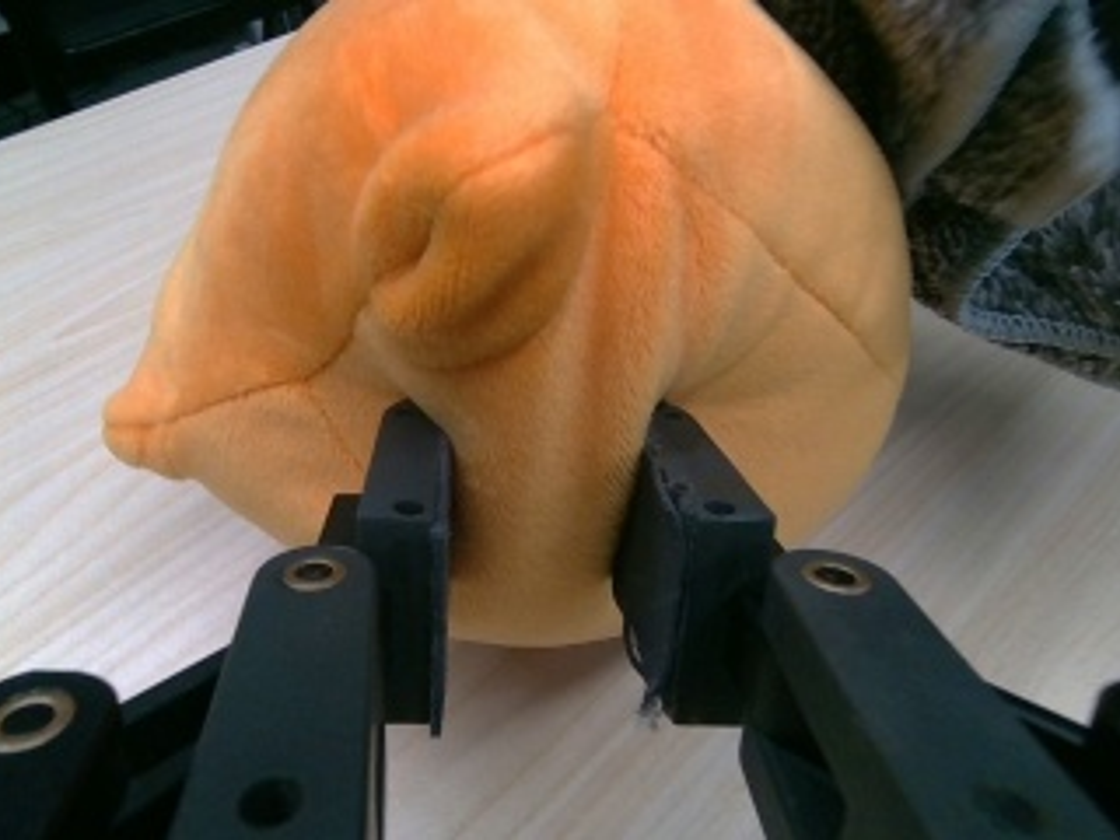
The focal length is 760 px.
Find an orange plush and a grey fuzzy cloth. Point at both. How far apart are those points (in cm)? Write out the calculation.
Orange plush: at (547, 225), depth ~ 9.8 cm
Grey fuzzy cloth: at (1044, 131), depth ~ 11.6 cm
Offset across the image ~ 8.1 cm
Depth offset = 11.6 - 9.8 = 1.8 cm
Total distance = sqrt(offset across the image**2 + depth offset**2) = sqrt(8.1**2 + 1.8**2) = 8.3 cm
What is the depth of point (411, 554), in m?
0.08
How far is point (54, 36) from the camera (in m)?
1.15
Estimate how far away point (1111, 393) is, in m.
0.20
